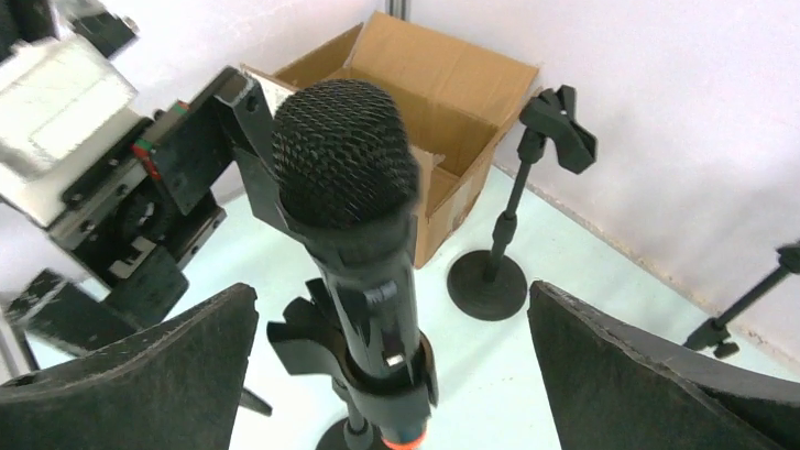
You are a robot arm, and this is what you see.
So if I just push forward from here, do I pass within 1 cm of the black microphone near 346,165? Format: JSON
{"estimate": false}
